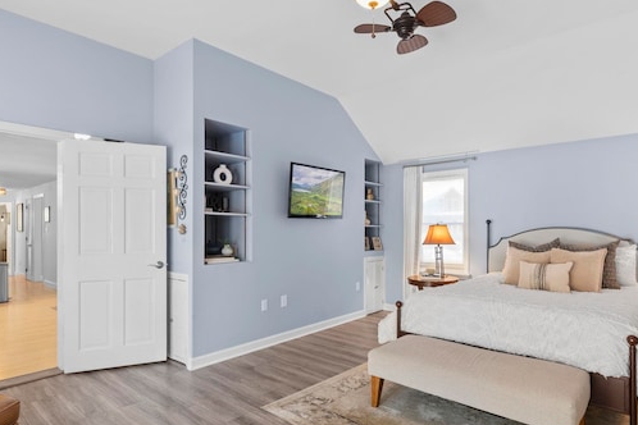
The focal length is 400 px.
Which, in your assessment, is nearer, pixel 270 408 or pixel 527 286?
pixel 270 408

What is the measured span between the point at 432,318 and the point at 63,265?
3251 mm

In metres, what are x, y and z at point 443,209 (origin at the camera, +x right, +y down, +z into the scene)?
(1.81, -0.04, 5.83)

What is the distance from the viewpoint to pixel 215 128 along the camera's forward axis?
437 centimetres

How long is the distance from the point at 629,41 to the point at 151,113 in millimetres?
4601

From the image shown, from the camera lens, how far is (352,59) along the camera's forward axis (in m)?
4.27

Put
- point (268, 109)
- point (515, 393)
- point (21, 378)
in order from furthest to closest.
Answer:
point (268, 109) → point (21, 378) → point (515, 393)

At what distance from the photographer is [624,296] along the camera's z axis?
11.1ft

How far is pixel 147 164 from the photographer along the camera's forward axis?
395 centimetres

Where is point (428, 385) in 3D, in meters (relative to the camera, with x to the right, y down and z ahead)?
(0.72, 1.14, 2.61)

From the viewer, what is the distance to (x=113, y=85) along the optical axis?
403 cm

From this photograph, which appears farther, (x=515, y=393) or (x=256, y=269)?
(x=256, y=269)

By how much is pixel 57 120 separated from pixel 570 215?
5466 mm

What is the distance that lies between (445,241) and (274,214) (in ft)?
7.67

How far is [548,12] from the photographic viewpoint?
3293 millimetres

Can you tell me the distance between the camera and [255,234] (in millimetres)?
4352

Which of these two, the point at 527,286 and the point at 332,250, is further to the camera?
the point at 332,250

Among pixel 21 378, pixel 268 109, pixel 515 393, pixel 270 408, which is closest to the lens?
pixel 515 393

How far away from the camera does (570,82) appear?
4.11 meters

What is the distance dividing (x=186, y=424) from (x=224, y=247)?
1.90 meters

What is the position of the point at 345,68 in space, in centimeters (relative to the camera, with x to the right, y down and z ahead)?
(29, -160, 451)

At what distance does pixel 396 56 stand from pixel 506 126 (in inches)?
68.1

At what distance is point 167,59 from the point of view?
13.7 feet
